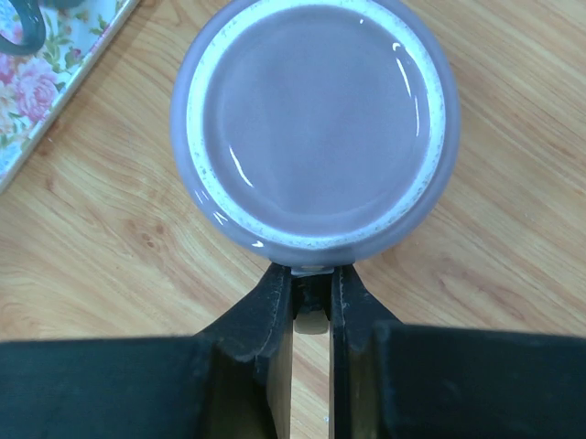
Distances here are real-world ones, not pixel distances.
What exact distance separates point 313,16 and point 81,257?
0.213m

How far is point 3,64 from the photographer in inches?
9.37

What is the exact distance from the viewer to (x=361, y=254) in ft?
0.366

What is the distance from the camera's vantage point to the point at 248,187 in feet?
0.364

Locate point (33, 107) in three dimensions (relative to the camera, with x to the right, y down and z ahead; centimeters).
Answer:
(-15.4, -6.7, 23.8)

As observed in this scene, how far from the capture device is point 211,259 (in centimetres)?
22.7

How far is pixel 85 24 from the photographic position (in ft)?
0.726

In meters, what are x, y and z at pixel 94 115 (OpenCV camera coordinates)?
(-0.115, -0.060, 0.232)

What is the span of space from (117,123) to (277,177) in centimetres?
15.8

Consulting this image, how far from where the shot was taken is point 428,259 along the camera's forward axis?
198 mm

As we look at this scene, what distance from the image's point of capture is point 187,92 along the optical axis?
0.107 metres

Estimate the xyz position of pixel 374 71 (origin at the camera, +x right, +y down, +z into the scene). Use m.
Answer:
(0.022, -0.041, 0.106)

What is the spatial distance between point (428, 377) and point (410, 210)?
8.0 centimetres

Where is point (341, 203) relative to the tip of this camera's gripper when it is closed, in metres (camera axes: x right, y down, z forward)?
(0.013, -0.022, -0.039)

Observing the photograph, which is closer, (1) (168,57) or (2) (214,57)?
(2) (214,57)

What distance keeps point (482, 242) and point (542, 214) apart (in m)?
0.030

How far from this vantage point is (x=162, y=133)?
0.732 ft

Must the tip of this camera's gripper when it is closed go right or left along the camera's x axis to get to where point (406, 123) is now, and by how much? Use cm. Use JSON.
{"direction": "right", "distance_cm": 3.0}

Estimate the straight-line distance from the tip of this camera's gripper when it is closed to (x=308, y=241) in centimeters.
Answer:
4.2

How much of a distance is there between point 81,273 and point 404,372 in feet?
0.848

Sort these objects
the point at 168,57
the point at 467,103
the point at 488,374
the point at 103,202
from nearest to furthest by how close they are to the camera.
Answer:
the point at 488,374
the point at 467,103
the point at 168,57
the point at 103,202

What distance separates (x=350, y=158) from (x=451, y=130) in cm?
2.9

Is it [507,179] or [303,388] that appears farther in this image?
[303,388]

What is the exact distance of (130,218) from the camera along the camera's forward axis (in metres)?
0.236

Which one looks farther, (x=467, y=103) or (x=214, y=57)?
(x=467, y=103)

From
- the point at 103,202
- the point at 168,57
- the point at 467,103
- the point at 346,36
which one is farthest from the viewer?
the point at 103,202

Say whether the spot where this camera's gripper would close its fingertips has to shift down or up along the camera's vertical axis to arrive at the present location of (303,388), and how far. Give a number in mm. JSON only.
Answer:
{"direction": "down", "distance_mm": 80}
